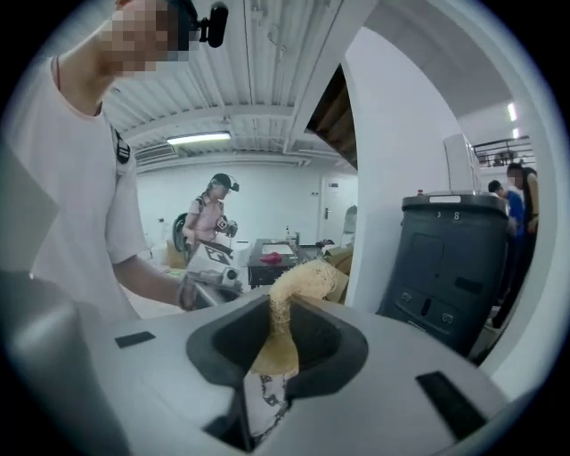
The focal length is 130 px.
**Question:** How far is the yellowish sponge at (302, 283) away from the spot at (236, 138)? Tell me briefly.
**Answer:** roughly 3.23m

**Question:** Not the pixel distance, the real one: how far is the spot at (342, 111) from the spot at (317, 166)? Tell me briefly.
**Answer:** About 1.96m.

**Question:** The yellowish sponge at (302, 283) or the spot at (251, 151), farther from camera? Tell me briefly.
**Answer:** the spot at (251, 151)

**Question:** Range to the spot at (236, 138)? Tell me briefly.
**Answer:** Around 2.46m.

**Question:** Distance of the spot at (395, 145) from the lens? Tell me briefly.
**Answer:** I'd estimate 0.68m.

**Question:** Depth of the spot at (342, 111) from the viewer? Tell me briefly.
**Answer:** Roughly 1.38m.

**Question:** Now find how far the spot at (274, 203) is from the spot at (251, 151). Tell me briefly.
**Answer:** It's about 1.39m.

